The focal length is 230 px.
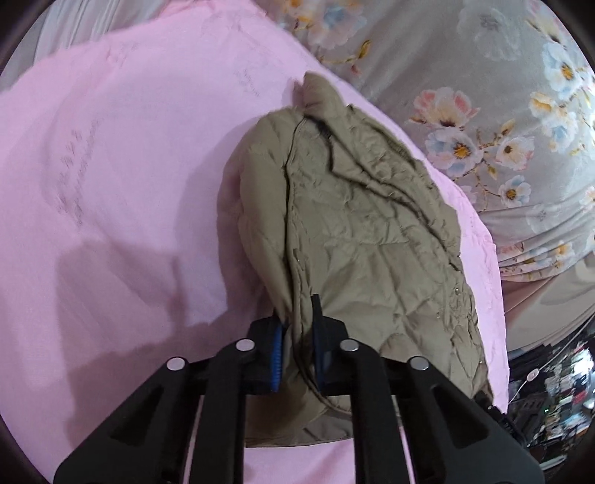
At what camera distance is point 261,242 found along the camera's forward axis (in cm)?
12.8

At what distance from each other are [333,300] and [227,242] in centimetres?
9.5

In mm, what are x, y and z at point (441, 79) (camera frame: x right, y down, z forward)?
(427, -480, 443)

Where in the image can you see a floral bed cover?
(483, 75)

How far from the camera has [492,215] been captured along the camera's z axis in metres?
0.727

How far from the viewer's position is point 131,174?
0.130m

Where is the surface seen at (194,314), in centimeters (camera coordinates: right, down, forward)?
(-6.3, 4.4, 12.4)

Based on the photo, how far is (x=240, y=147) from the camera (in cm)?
21.0

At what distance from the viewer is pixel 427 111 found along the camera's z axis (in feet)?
1.831

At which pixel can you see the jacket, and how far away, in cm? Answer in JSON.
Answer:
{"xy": [364, 238], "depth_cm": 23.6}

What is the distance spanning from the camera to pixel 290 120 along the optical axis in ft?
0.775

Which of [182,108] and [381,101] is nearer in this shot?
[182,108]

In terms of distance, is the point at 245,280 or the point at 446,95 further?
the point at 446,95

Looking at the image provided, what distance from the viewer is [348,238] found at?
0.223 m

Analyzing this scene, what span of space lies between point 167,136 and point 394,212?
279mm

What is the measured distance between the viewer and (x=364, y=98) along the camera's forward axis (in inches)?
23.64

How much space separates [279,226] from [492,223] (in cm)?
108.5

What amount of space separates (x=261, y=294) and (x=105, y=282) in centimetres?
10.5

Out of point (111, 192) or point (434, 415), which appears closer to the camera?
point (434, 415)
